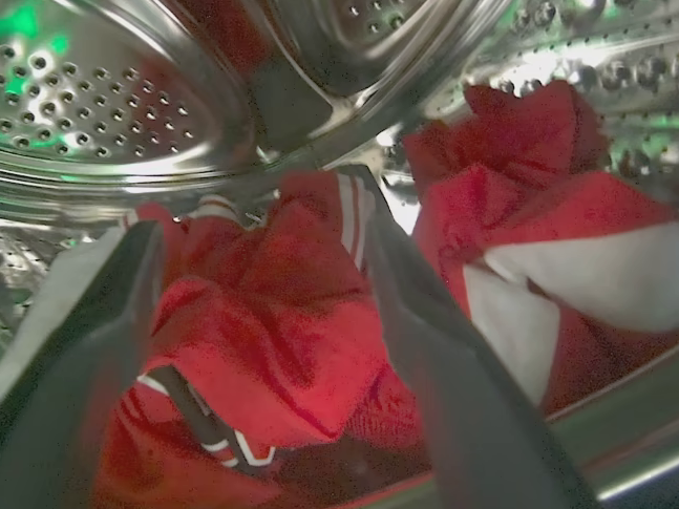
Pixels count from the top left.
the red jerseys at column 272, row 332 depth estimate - 0.20 metres
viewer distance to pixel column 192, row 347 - 0.18 metres
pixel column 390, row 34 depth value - 0.36 metres
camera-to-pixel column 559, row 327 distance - 0.21 metres
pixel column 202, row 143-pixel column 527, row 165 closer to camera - pixel column 527, row 165
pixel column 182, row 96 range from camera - 0.35 metres
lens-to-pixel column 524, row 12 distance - 0.33 metres
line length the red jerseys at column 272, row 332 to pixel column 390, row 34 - 0.25 metres
